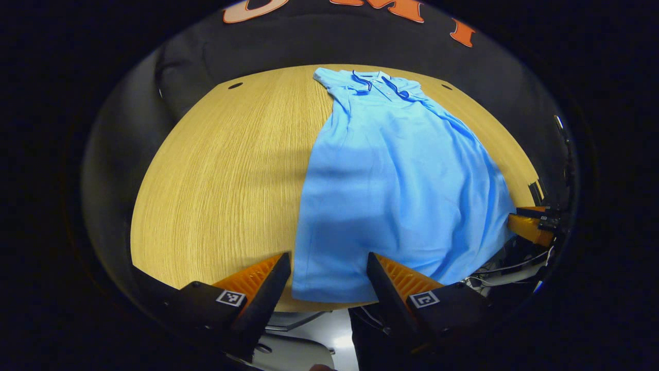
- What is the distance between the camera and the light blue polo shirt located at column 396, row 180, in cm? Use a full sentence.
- The light blue polo shirt located at column 396, row 180 is at a depth of 17.8 centimetres.
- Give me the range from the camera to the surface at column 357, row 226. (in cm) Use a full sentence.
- Measured from the camera, the surface at column 357, row 226 is 15.3 centimetres away.
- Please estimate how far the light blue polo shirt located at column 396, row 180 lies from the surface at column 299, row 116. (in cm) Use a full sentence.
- A straight line from the light blue polo shirt located at column 396, row 180 to the surface at column 299, row 116 would be 19.9 centimetres long.
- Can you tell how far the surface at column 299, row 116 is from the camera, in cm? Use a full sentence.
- As far as I can tell, the surface at column 299, row 116 is 25.8 centimetres from the camera.
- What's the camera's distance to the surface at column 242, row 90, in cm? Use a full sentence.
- The range from the camera to the surface at column 242, row 90 is 37.1 centimetres.
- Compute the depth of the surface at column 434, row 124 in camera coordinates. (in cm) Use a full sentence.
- The surface at column 434, row 124 appears at a camera distance of 24.6 centimetres.
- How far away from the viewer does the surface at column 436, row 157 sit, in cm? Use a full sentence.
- The depth of the surface at column 436, row 157 is 19.9 centimetres.
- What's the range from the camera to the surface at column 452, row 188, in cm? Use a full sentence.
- In this image, the depth of the surface at column 452, row 188 is roughly 16.9 centimetres.
